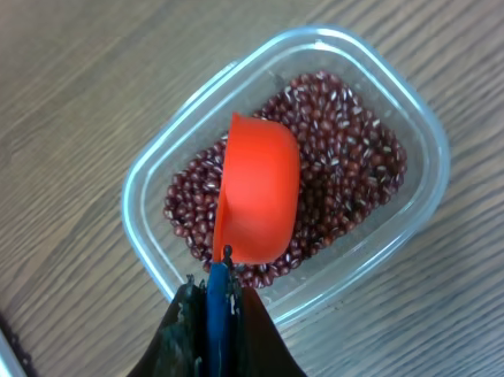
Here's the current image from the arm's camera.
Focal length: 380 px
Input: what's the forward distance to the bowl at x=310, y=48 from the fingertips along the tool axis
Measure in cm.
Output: Approx. 12.5 centimetres.
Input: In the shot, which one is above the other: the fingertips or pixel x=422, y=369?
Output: In the shot, the fingertips are above pixel x=422, y=369.
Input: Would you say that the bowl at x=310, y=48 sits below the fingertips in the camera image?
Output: No.
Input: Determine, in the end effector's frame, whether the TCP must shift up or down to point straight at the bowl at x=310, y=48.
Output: The gripper should go up.
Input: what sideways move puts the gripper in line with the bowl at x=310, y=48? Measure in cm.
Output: Roughly 4.0 centimetres to the right.
